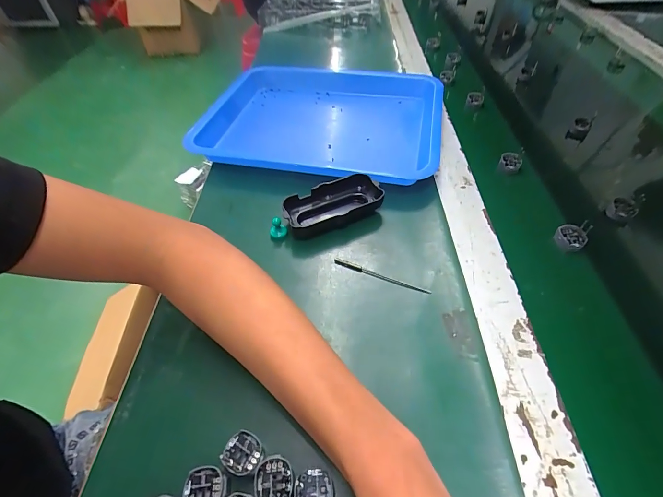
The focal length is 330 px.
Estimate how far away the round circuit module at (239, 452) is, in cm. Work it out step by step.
Edge pixels: (255, 435), (230, 473)
Physical size parallel to the image plane ≈ 3.2 cm
Size in the image = √((255 - 230)² + (473 - 435)²) = 45 px
Distance from the camera = focal length × physical size / size in the image = 330 × 3.2 / 45 = 23.5 cm
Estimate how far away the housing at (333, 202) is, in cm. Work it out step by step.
Edge pixels: (288, 225), (382, 188)
Physical size parallel to the image plane ≈ 11.5 cm
Size in the image = √((382 - 288)² + (225 - 188)²) = 101 px
Distance from the camera = focal length × physical size / size in the image = 330 × 11.5 / 101 = 37.6 cm
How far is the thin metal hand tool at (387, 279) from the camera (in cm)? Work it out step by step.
Edge pixels: (334, 260), (431, 293)
Physical size parallel to the image plane ≈ 10.1 cm
Size in the image = √((431 - 334)² + (293 - 260)²) = 102 px
Distance from the camera = focal length × physical size / size in the image = 330 × 10.1 / 102 = 32.7 cm
